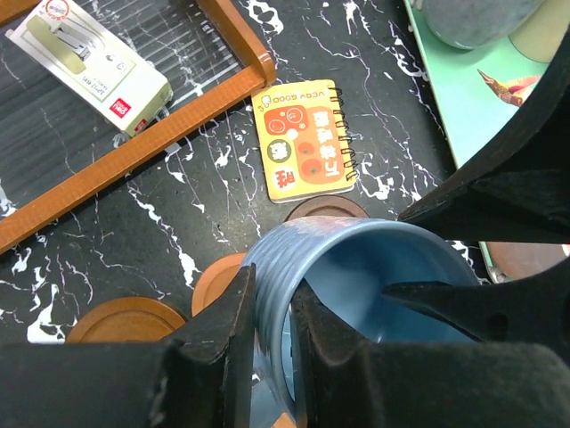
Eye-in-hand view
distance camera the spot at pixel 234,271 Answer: 301mm
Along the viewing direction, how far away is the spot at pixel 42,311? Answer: 285mm
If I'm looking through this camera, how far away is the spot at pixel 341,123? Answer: 314mm
